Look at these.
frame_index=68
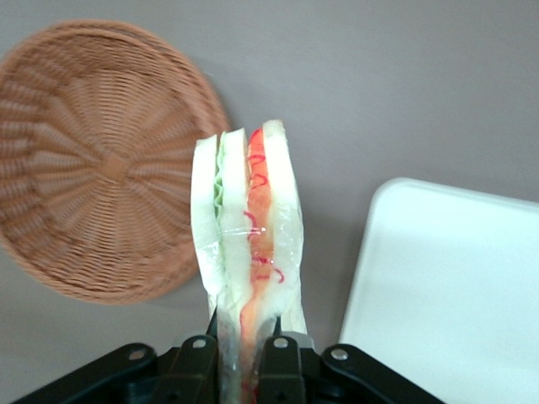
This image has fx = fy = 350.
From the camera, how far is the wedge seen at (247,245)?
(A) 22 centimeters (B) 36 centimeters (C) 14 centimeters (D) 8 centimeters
(C) 14 centimeters
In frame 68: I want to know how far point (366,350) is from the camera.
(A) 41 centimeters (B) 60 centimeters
(A) 41 centimeters
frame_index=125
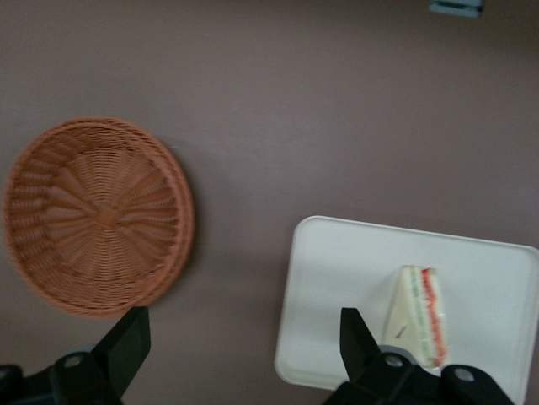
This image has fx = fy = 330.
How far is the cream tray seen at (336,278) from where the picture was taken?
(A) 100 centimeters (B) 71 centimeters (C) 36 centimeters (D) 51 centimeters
(D) 51 centimeters
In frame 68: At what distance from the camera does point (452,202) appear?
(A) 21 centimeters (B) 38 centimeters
(B) 38 centimeters
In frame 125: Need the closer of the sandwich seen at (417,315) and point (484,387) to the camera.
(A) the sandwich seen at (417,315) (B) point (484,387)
(B) point (484,387)
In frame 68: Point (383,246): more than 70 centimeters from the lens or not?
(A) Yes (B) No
(B) No
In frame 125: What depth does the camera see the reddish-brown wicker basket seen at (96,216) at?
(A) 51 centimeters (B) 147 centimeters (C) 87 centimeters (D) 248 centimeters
(A) 51 centimeters
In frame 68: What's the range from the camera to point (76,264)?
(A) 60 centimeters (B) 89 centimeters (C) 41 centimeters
(C) 41 centimeters
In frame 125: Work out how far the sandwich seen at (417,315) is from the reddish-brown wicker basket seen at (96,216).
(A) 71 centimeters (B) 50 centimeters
(B) 50 centimeters
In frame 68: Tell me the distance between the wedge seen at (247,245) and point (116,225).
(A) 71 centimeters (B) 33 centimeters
(B) 33 centimeters
